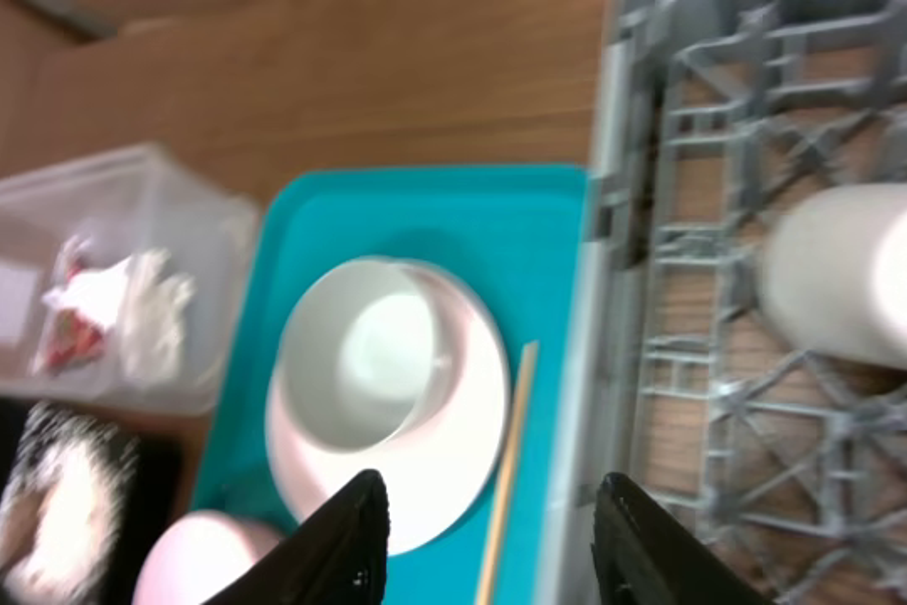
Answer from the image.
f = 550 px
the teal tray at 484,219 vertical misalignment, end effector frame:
Down 3 centimetres.
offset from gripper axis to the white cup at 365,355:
Left 9 centimetres; down 12 centimetres.
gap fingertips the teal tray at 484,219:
29 centimetres.
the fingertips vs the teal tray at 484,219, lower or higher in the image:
Lower.
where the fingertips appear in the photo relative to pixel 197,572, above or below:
Above.
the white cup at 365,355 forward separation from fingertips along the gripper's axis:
26 centimetres.
